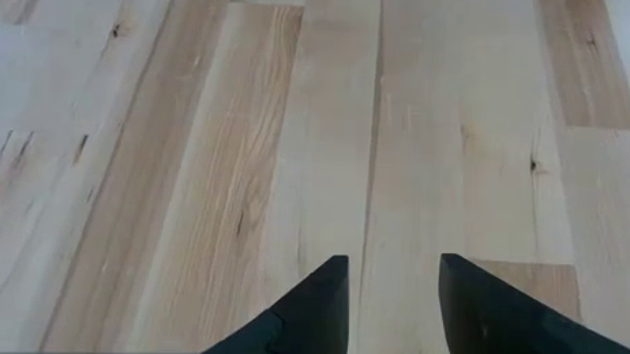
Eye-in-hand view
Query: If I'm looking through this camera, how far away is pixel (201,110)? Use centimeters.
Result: approx. 22.8 centimeters
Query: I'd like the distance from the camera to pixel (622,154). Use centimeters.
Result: approx. 19.9 centimeters
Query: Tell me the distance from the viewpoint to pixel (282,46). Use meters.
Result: approx. 0.246 meters
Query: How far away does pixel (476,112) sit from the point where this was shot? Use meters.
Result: approx. 0.217 meters
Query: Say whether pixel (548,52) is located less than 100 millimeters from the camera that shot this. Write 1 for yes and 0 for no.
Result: 0
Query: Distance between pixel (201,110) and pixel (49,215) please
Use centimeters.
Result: approx. 8.1 centimeters
